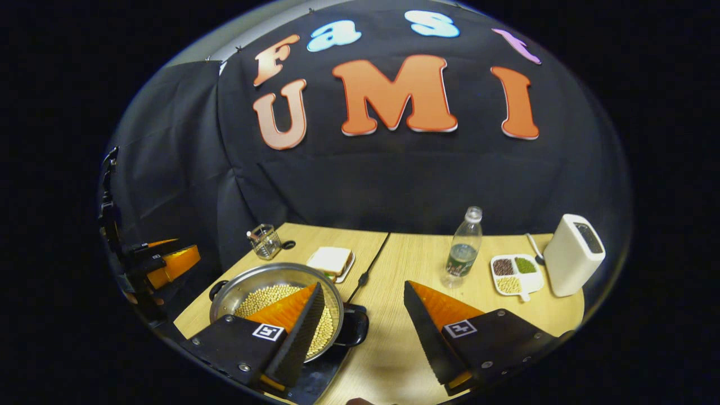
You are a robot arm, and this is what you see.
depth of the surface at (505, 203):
49 centimeters
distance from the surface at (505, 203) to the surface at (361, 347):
66 centimeters
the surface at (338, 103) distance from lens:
46 centimeters
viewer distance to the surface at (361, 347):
32 centimeters
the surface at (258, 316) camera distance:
9 centimeters
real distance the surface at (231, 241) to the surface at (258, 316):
100 centimeters
